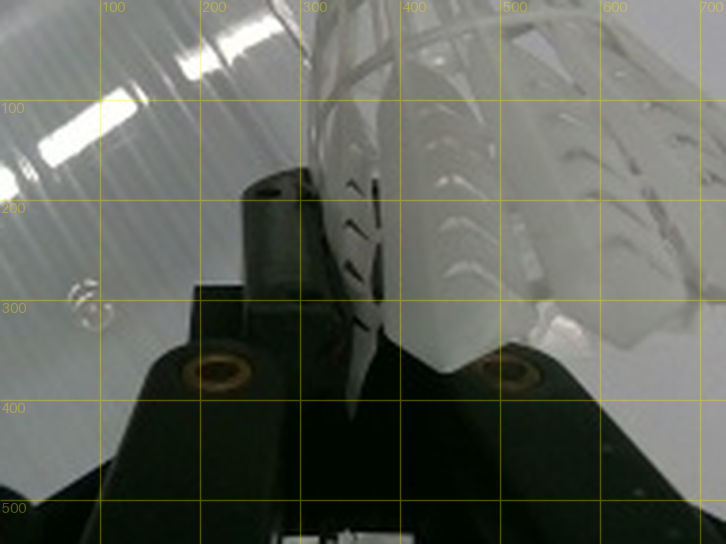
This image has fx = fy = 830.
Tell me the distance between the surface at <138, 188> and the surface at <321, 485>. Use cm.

Close to 18 centimetres.

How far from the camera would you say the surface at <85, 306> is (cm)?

I'd estimate 24 centimetres.

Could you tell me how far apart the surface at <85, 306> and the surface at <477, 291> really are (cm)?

About 19 centimetres apart.

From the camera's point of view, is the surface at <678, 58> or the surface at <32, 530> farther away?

Probably the surface at <678, 58>.

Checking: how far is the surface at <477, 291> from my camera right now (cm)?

The depth is 8 centimetres.

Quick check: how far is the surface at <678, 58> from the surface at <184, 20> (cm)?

Just about 16 centimetres.

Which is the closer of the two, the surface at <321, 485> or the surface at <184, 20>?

the surface at <321, 485>

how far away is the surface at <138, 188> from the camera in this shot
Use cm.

It's about 25 centimetres away.

